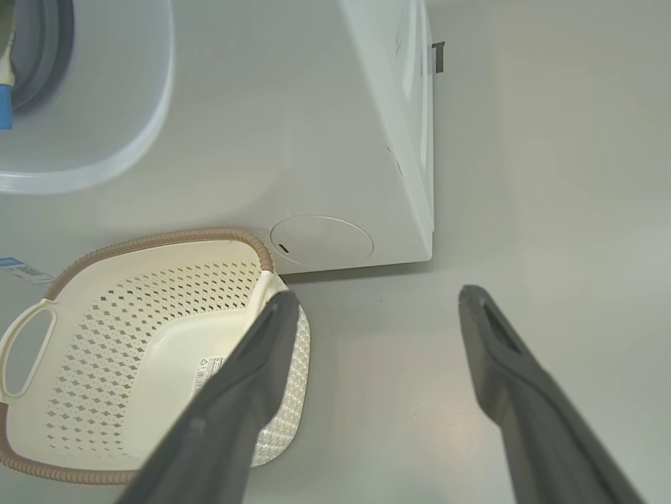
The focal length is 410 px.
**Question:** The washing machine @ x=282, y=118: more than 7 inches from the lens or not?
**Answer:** Yep

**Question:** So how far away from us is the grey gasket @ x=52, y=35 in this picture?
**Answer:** 11.1 inches

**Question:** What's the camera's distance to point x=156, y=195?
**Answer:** 15.5 inches

